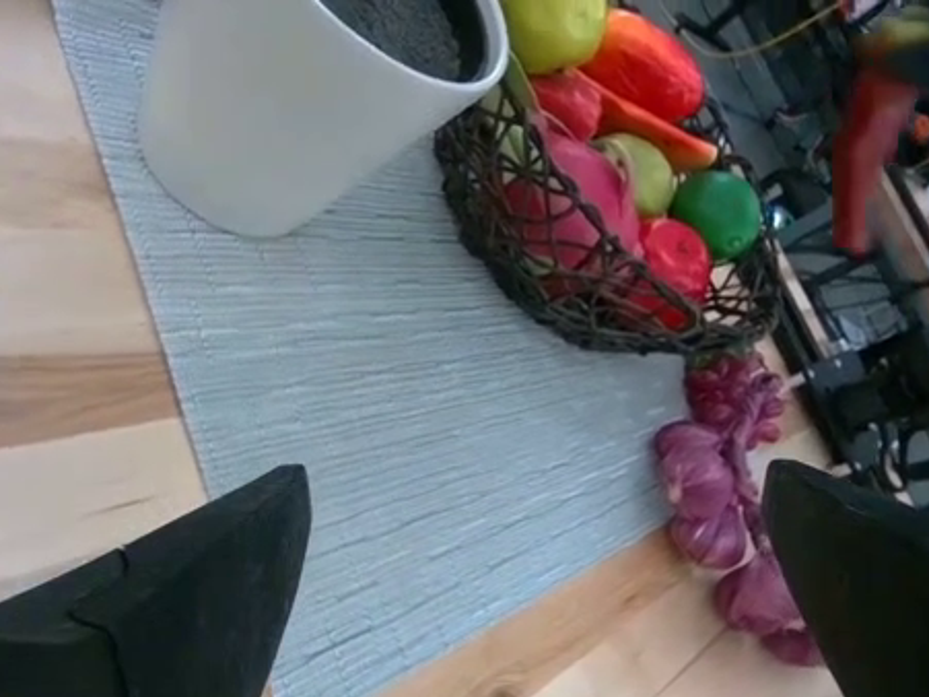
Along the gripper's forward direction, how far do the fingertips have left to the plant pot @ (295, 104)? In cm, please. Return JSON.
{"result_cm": 16.6}
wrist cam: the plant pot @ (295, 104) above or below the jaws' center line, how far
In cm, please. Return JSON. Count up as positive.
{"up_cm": 6.6}
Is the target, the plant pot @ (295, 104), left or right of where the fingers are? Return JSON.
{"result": "left"}
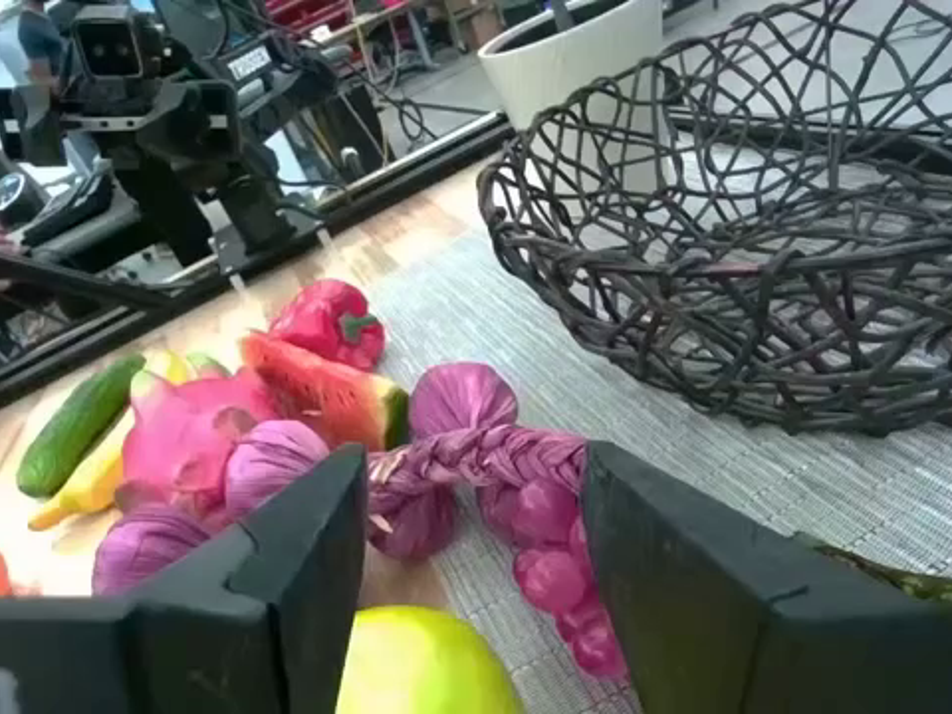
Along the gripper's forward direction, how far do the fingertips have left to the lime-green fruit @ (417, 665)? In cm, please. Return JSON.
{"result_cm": 3.2}
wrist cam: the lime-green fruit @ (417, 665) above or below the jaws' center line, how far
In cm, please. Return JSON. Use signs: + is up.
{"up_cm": -7.7}
